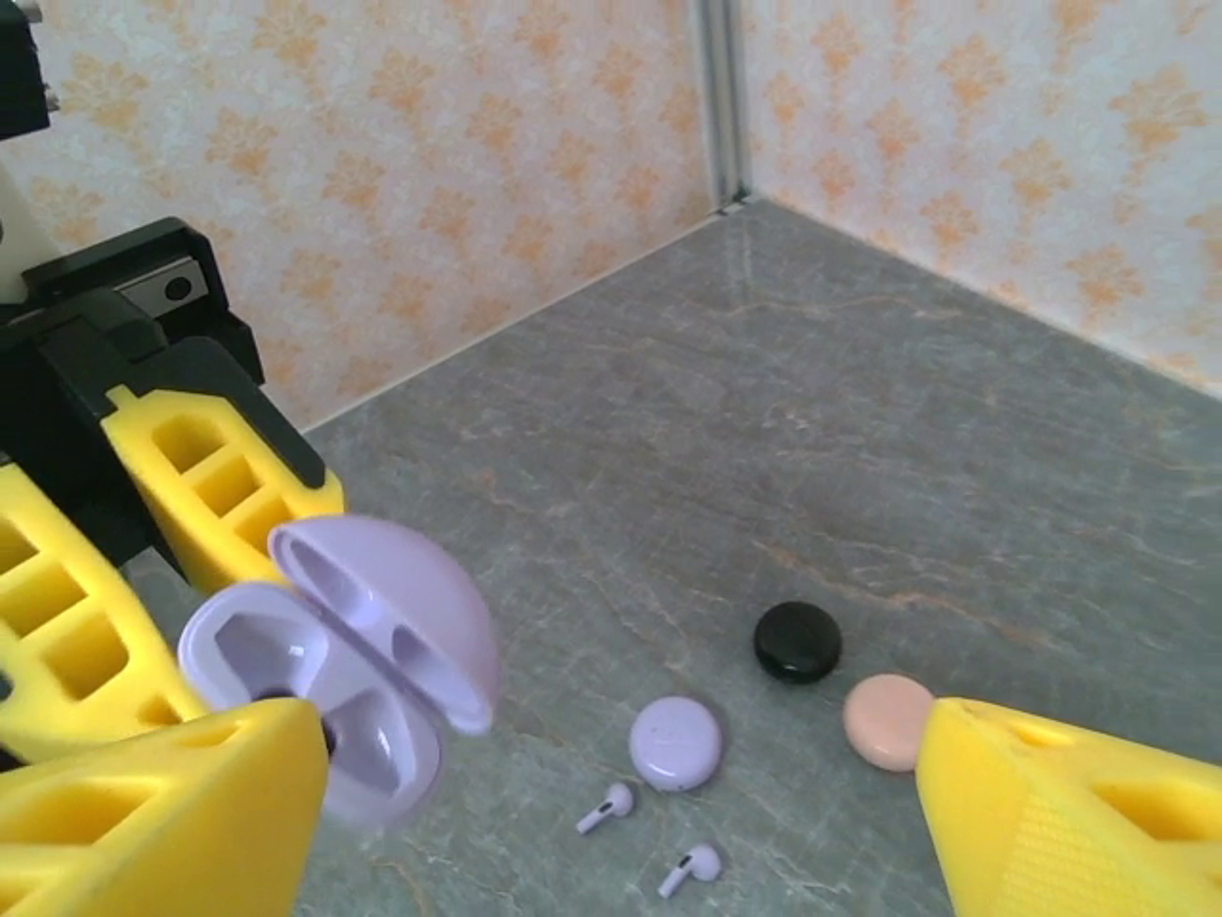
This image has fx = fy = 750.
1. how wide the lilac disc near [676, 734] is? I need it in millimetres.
47 millimetres.
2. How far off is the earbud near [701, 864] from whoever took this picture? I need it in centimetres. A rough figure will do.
35 centimetres.
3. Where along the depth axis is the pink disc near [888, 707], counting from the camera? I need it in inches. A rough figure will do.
15 inches.
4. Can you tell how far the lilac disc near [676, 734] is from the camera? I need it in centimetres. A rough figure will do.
39 centimetres.
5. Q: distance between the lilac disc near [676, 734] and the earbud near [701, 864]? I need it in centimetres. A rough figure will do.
6 centimetres.
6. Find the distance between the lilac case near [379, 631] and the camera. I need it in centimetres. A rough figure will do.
12 centimetres.
